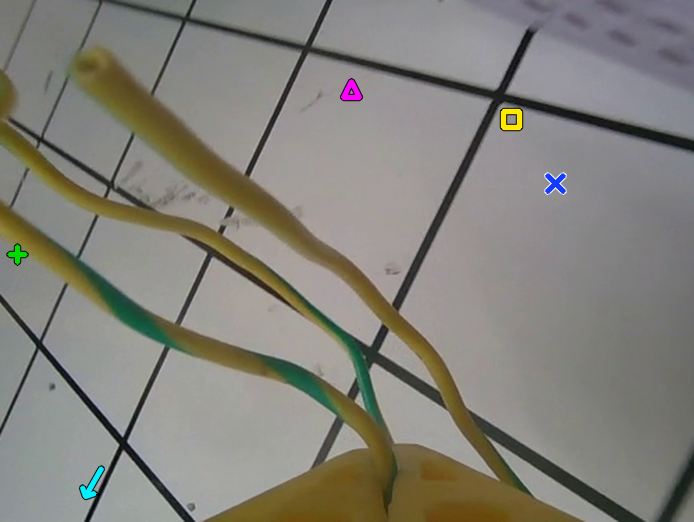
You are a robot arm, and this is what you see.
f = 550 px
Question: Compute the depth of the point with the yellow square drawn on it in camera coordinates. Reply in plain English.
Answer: In this image, the depth of the point with the yellow square drawn on it is roughly 18.4 centimetres.

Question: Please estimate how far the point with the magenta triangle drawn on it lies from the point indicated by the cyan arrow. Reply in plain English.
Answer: Taking depth into account, the point with the magenta triangle drawn on it and the point indicated by the cyan arrow are 22.7 centimetres apart.

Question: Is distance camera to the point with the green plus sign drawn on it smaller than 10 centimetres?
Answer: No.

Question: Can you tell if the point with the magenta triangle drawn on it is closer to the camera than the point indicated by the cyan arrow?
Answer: Yes.

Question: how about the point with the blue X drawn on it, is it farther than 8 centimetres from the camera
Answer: Yes.

